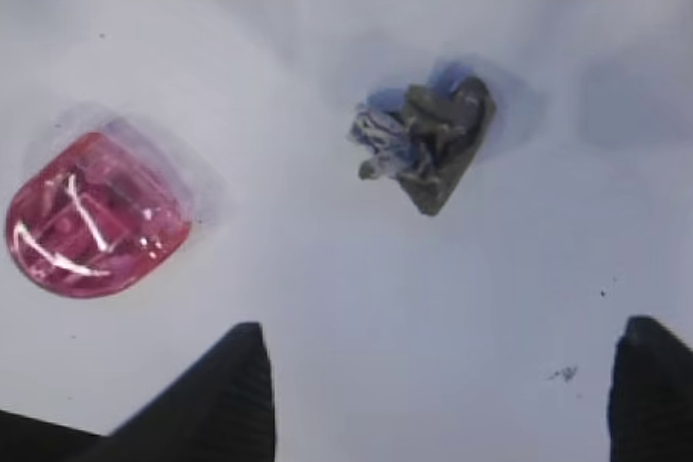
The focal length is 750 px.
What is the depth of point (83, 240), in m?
0.19
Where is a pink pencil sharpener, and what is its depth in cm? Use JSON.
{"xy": [95, 215], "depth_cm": 18.7}
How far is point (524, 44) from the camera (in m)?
0.18
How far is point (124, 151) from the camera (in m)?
0.19
